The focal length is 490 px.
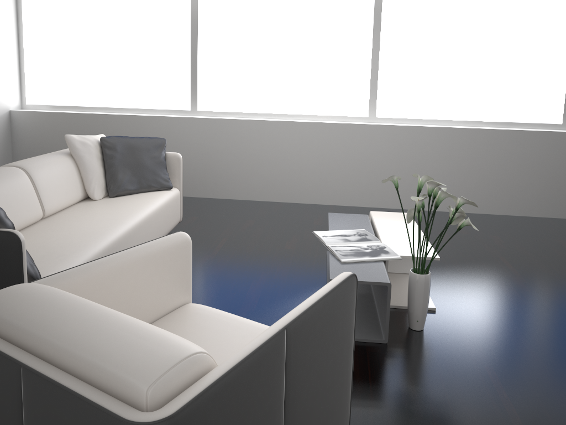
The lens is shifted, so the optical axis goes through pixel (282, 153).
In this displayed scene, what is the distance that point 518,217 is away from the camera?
4861 millimetres

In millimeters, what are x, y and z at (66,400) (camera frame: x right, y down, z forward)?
(-418, 474, 937)

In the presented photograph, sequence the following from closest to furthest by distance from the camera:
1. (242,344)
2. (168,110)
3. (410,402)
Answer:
(242,344) < (410,402) < (168,110)

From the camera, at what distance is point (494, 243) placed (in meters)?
4.03

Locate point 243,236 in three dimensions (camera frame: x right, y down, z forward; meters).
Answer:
(-0.33, 0.68, 4.00)

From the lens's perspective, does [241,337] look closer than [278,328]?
No

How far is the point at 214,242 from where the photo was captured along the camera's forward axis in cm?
385

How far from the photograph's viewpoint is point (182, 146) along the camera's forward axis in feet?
17.2

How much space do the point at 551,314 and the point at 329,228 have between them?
1.37 meters

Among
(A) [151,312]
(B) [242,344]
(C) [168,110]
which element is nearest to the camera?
(B) [242,344]

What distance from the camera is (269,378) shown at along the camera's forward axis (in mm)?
1145

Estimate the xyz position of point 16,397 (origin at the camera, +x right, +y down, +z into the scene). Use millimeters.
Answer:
(-564, 514, 1031)

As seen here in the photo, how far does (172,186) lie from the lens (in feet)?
12.8

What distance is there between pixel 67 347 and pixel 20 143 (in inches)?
202

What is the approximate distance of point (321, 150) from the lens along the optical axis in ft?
16.7

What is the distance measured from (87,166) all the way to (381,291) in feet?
7.47

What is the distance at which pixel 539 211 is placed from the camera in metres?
4.90

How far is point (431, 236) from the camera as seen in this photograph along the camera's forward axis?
4171 millimetres

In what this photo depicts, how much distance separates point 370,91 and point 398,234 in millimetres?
2342

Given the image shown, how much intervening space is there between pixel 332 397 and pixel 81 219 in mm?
2123

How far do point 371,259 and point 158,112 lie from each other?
3529mm

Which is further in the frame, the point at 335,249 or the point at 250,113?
the point at 250,113

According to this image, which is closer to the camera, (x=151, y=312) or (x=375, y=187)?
(x=151, y=312)
